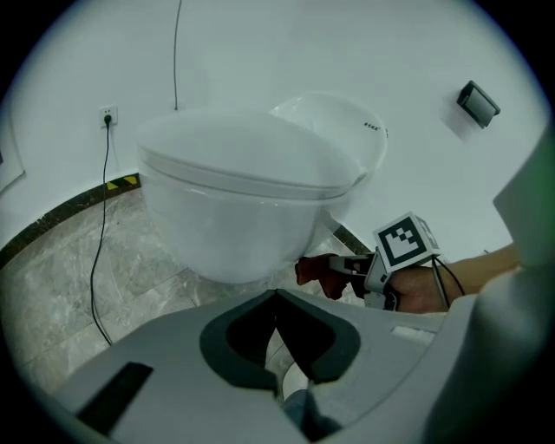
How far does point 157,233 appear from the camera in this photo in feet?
1.42

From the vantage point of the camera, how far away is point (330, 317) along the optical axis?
0.06 m

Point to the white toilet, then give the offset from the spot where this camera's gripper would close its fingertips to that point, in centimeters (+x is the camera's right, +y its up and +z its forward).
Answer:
(252, 186), offset (-2.9, 8.4, -0.1)

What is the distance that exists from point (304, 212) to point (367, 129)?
381 mm

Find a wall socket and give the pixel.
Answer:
(108, 115)

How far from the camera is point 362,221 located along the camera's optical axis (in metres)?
0.68

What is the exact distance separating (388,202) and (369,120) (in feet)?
1.48

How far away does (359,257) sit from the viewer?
194 millimetres

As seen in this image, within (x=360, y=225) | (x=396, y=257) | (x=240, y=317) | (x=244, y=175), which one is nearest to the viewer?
(x=240, y=317)

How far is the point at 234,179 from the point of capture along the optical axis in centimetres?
10.0

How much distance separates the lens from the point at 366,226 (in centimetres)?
67.9

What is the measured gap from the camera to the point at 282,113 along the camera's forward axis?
1.298ft

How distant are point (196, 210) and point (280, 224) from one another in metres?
0.09

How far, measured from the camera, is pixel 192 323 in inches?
2.04

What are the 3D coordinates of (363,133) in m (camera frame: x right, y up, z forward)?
(0.258, 0.268, 0.304)

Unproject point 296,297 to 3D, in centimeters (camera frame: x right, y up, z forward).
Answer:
(1.4, -5.5, 8.9)

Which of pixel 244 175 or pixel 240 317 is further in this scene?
pixel 244 175

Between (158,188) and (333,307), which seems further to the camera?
(158,188)

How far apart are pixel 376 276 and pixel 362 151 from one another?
0.34 m
